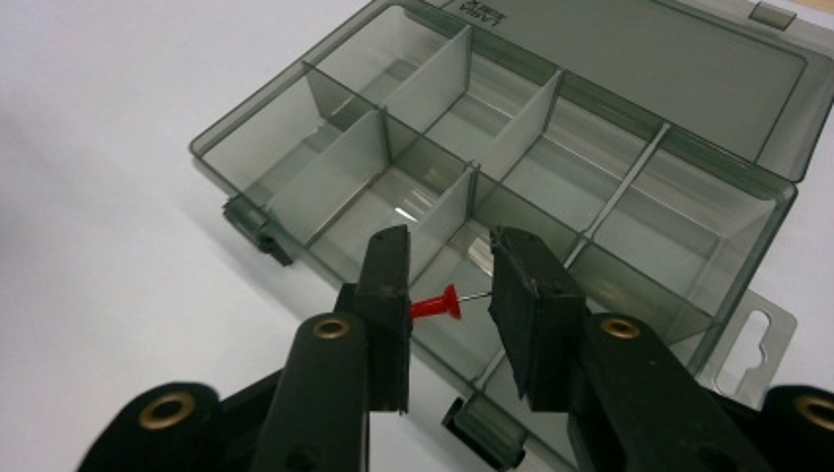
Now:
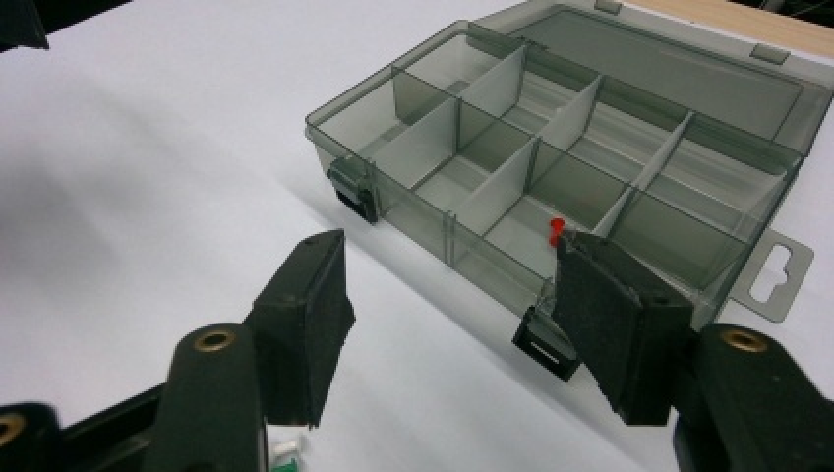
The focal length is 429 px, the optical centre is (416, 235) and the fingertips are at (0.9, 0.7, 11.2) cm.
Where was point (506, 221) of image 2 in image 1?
[445, 254]
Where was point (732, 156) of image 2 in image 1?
[714, 174]
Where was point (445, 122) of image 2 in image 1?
[369, 136]
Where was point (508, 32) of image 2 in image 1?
[448, 2]
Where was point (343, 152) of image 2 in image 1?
[233, 193]
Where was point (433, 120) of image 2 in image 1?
[349, 140]
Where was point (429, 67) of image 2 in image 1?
[357, 49]
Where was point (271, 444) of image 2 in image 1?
out of view
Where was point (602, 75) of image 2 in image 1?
[562, 70]
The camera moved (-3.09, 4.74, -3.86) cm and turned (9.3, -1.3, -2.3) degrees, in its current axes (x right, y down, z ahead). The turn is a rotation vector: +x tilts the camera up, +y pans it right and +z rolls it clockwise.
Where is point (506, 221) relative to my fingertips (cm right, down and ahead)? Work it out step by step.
In image 1: (445, 254)
Lens distortion: small
Corrected for the turn = (445, 254) rotated by (-9.3, 1.3, 2.3) degrees = (453, 326)
Parallax in y = 326 - 221 = 105 px
Pixels from centre = 326 - 235 = 91 px
Depth = (focal length * move down - pixels from centre * move ahead) / parallax = (429 * 4.74 - 91 * (-3.86)) / 105 = (2033.46 - (-351.26)) / 105 = 2384.72 / 105 = 22.7 cm
Right of the camera = (x - centre x) * depth / focal length = (506 - 416) * 22.7 / 429 = 4.8 cm
Down from the camera = (y - centre y) * depth / focal length = (221 - 235) * 22.7 / 429 = -0.7 cm
From the fingertips = (right, down, depth) - fingertips = (4.8, -0.7, 22.7) - (0.9, 0.7, 11.2) = (3.9, -1.4, 11.5) cm
Would closing now pinch that exact spot? no
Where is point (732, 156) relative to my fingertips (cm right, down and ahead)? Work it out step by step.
In image 1: (714, 174)
Lens distortion: small
Corrected for the turn = (714, 174) rotated by (-9.3, 1.3, 2.3) degrees = (727, 256)
Parallax in y = 256 - 156 = 100 px
Pixels from centre = 256 - 235 = 21 px
Depth = (focal length * move down - pixels from centre * move ahead) / parallax = (429 * 4.74 - 21 * (-3.86)) / 100 = (2033.46 - (-81.06)) / 100 = 2114.52 / 100 = 21.1 cm
Right of the camera ~ 15.7 cm
Down from the camera ~ -3.9 cm
From the fingertips = (right, down, depth) - fingertips = (15.7, -3.9, 21.1) - (0.9, 0.7, 11.2) = (14.8, -4.6, 9.9) cm
Would closing now pinch that exact spot? no
